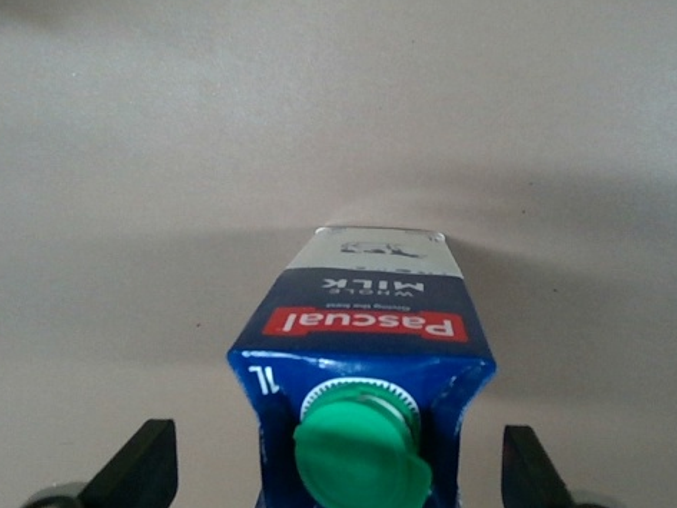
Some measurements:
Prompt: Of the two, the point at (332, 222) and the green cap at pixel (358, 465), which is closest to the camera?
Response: Closer: the green cap at pixel (358, 465)

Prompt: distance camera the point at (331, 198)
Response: Looks like 0.320 metres.

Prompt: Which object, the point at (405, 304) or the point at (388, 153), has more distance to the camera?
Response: The point at (388, 153) is further.

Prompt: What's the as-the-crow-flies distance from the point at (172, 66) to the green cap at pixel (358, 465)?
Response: The distance is about 0.258 metres.

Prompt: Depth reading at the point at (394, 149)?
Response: 0.311 metres.

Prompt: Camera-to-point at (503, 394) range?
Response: Close to 0.335 metres.

